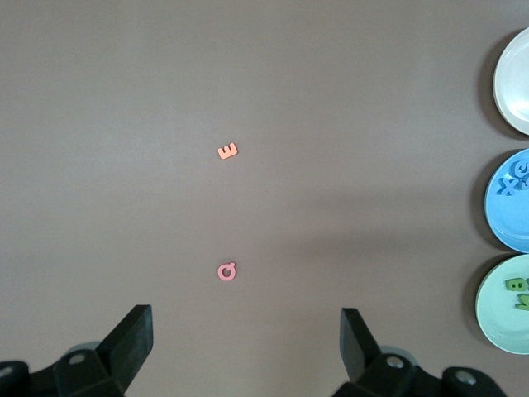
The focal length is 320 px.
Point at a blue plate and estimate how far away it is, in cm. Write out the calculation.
Location: (507, 190)
Edges: (506, 160), (506, 245)
Span in the image = 245 − 160 = 85 px
Physical span ≈ 15.6 cm
Distance from the camera = focal length × physical span ÷ span in the image = 320 × 15.6 ÷ 85 = 58.7 cm
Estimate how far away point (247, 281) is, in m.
0.614
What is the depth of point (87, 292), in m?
0.612
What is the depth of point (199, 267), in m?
0.610
